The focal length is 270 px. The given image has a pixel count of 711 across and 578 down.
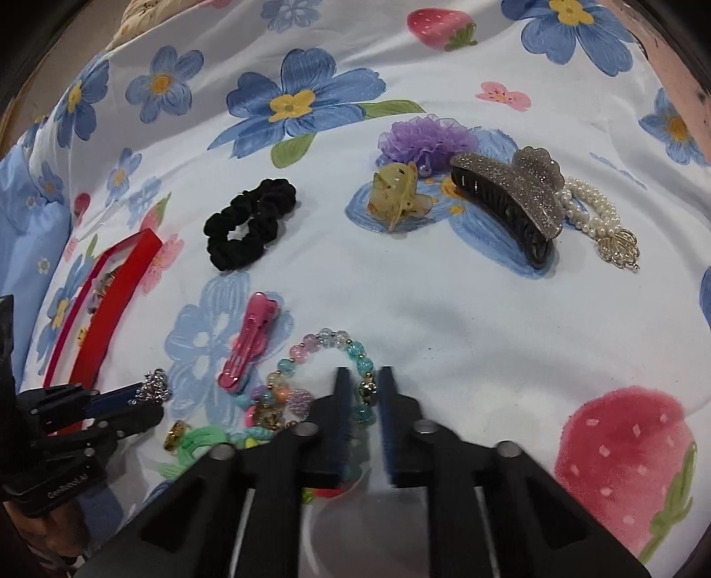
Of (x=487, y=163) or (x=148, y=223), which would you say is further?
(x=148, y=223)

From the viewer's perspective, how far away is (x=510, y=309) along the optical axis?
12.1cm

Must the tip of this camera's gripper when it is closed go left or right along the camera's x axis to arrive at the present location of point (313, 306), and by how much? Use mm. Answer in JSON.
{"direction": "left", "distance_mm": 27}

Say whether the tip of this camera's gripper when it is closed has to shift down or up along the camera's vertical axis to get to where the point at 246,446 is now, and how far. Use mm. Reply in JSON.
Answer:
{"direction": "down", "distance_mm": 31}

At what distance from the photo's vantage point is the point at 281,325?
5.95 inches

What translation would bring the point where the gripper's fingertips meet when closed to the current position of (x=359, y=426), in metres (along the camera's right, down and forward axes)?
(-0.002, 0.016, -0.018)

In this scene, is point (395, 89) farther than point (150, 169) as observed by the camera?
No

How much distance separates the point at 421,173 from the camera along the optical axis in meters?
0.194

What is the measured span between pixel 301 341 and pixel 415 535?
110 mm

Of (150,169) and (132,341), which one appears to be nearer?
(132,341)

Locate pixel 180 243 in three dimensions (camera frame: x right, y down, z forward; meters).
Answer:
(-0.186, -0.064, 0.233)

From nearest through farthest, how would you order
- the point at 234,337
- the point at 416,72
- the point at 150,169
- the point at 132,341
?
the point at 234,337
the point at 132,341
the point at 416,72
the point at 150,169

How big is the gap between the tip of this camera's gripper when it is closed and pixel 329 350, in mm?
23

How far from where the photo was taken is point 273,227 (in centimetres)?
18.1

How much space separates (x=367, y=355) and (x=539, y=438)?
0.294 feet

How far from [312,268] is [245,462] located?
0.122m

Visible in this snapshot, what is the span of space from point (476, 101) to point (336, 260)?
0.992 ft

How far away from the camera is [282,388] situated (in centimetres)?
12.8

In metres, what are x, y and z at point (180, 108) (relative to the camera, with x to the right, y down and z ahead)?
(-0.338, -0.368, 0.327)

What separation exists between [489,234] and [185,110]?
549 millimetres

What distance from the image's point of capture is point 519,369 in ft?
0.348

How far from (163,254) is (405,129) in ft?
0.887

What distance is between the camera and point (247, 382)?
13.7 cm

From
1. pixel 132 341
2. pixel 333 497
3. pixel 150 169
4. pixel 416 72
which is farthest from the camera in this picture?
pixel 150 169

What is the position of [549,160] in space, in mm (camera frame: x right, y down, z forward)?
(113, -87, 119)

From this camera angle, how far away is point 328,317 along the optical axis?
0.477 feet

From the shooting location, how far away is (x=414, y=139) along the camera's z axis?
0.185 meters
